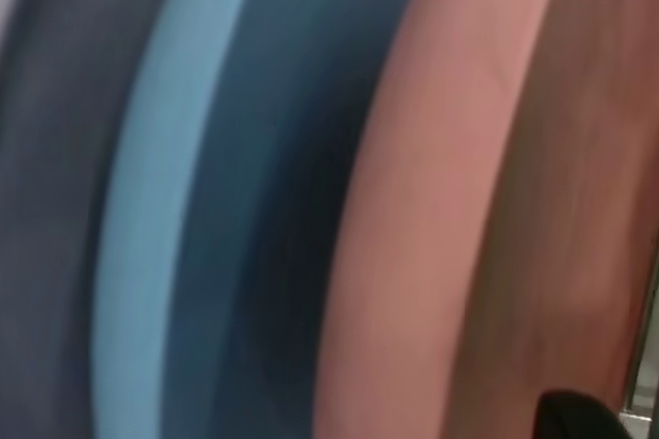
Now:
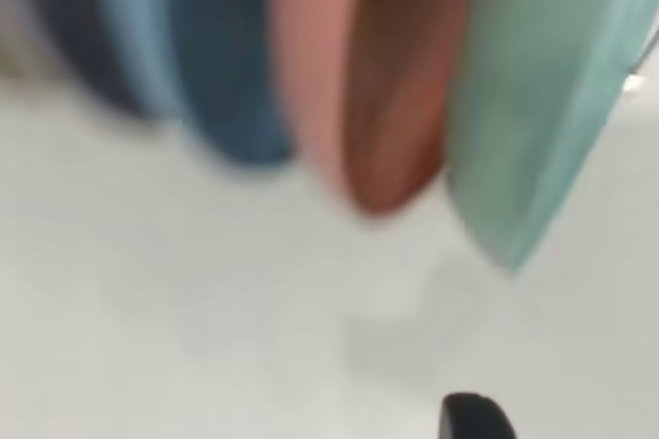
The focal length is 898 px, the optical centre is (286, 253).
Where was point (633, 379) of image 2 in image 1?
out of view
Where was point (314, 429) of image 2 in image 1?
out of view
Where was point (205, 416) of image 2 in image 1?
out of view
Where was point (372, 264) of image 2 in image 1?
out of view
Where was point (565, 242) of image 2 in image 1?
out of view
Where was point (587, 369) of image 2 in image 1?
out of view
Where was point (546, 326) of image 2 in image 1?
out of view
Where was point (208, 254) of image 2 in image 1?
out of view
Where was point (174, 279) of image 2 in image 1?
out of view
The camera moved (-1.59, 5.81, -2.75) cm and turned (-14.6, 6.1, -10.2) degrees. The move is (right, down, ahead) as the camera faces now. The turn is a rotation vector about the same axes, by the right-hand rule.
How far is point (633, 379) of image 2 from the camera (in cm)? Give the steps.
In image 1: out of view, so can't triangulate
Depth by eye ~ 33.1 cm
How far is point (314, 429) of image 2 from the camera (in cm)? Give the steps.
In image 1: out of view, so can't triangulate
Depth by eye ~ 36.5 cm
